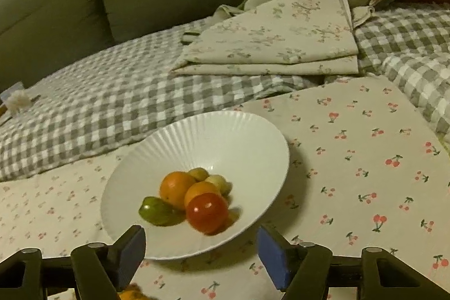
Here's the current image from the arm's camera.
Do you know how wide the tomato at (206,211) is? No need to be exact. Answer: 0.04 m
What depth would a depth sensor at the camera report for the white plate at (236,145)? No need to be exact. Answer: 0.36 m
Give an estimate of the distance between the white plate at (236,145) and the tomato at (206,211). No need to be exact. Answer: 0.12 m
